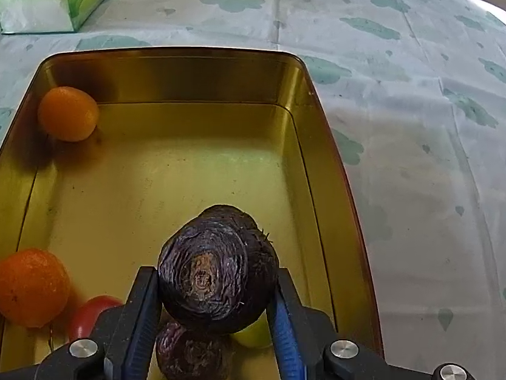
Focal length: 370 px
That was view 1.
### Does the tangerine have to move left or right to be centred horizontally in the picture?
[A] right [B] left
A

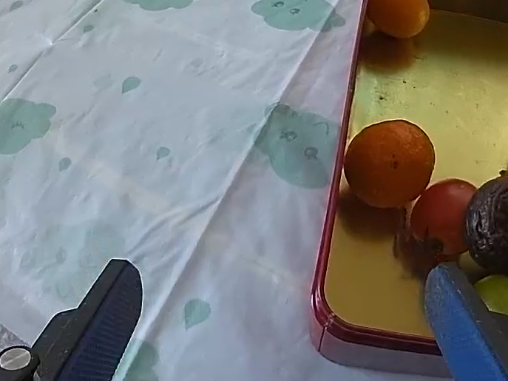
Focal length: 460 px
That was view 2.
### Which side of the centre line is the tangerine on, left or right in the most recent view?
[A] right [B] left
A

